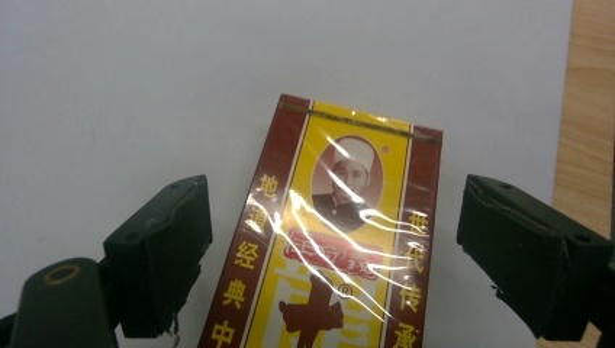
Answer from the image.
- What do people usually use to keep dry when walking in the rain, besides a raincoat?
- An umbrella
- what is distance of the box at x=341, y=261 to the camera
Answer in a sentence.
- From the lens, the box at x=341, y=261 is about 0.091 m away.
- Between pixel x=118, y=118 and pixel x=388, y=119, which is nearer the lens? Answer in a sentence.
- Of pixel x=388, y=119 and pixel x=118, y=118, the camera is closer to pixel x=388, y=119.
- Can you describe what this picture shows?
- A small yellow and dark red box in shiny clear wrap lies between two black gripper fingers, with a portrait and Chinese characters on its front.
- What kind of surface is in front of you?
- It's a plain white or pale grey surface, with some wood-coloured surface showing at the right.
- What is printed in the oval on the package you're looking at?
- A portrait of a person in a white hat
